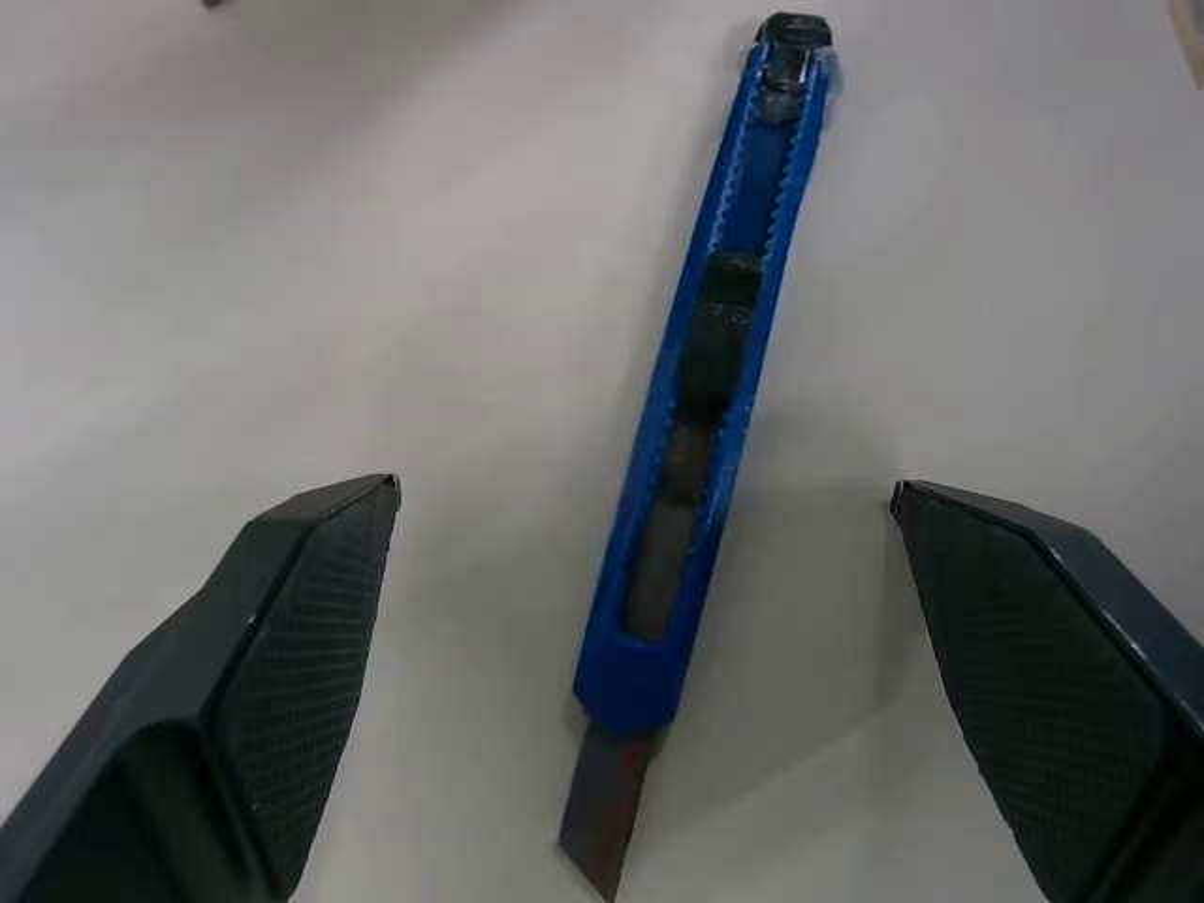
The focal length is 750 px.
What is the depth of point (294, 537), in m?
0.07
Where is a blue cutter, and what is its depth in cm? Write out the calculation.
Position in the image: (680, 484)
Endpoints: (636, 439), (736, 464)
Size in the image = √((736 − 636)² + (464 − 439)²) = 103 px
Actual size ≈ 1.4 cm
Depth = focal length × actual size ÷ size in the image = 750 × 1.4 ÷ 103 = 10.2 cm
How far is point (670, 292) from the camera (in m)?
0.11
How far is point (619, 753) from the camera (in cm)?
9.8
